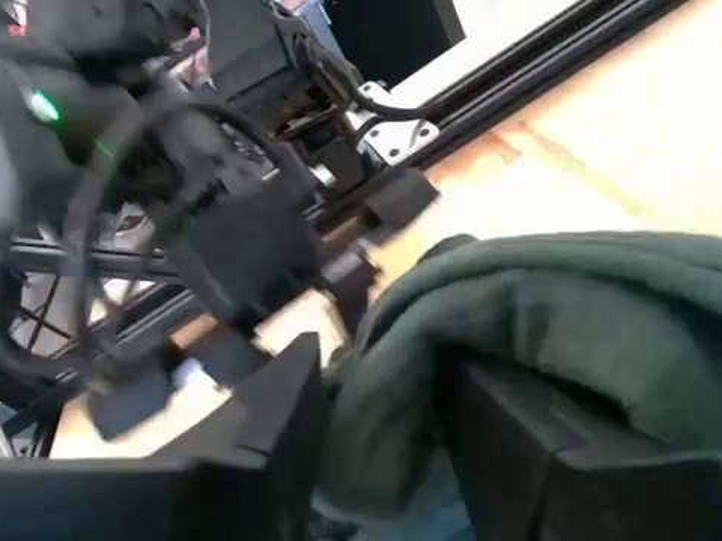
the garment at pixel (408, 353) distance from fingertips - 2cm.
